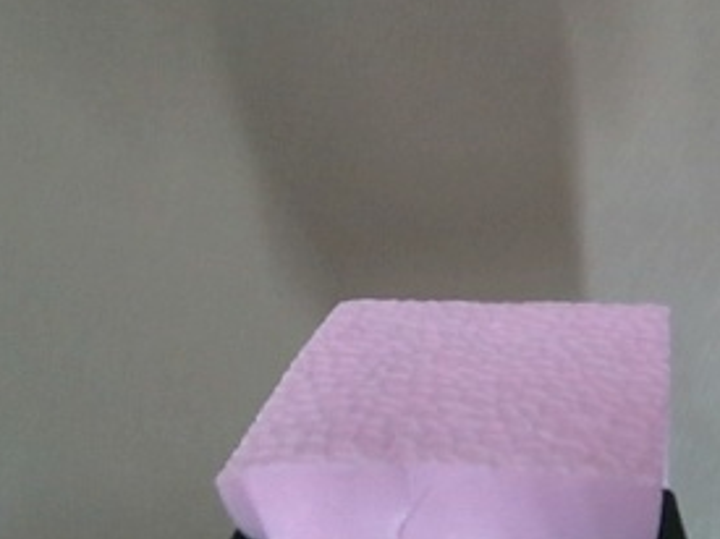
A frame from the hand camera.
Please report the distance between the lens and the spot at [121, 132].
about 250 mm
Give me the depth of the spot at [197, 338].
about 264 mm
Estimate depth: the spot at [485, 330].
about 163 mm
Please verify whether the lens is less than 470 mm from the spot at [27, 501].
yes
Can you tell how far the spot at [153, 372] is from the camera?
about 269 mm
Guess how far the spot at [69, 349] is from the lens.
about 270 mm
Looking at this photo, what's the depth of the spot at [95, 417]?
about 276 mm
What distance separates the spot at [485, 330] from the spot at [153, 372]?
about 128 mm
